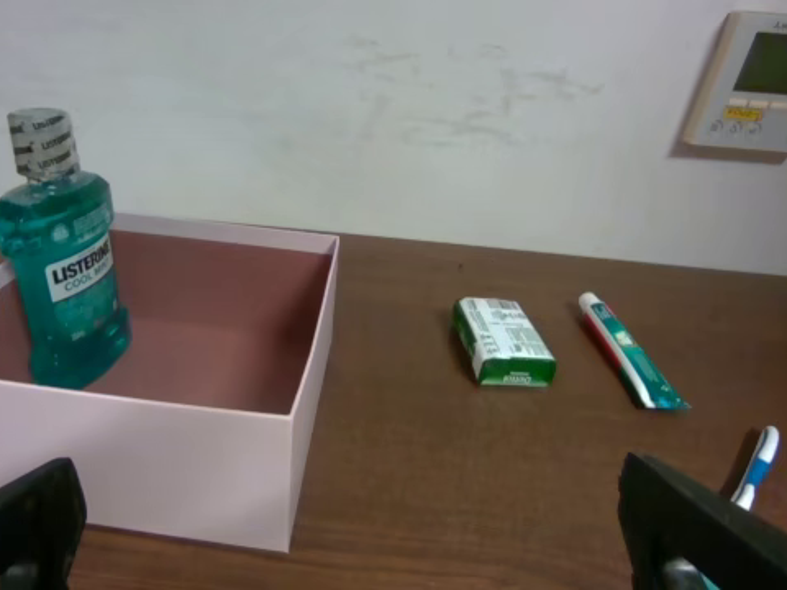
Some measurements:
> After an up-down flip of the picture, where would the teal mouthwash bottle at (x=53, y=213) sit relative to the teal Colgate toothpaste tube: right or left?
left
> To make space for a caption beside the teal Colgate toothpaste tube, away from the teal mouthwash bottle at (x=53, y=213), should the image be padded on the right or left edge?
right
> If the photo were read like a map with north at the top, which of the teal mouthwash bottle at (x=53, y=213) or the teal Colgate toothpaste tube would be further south?
the teal Colgate toothpaste tube
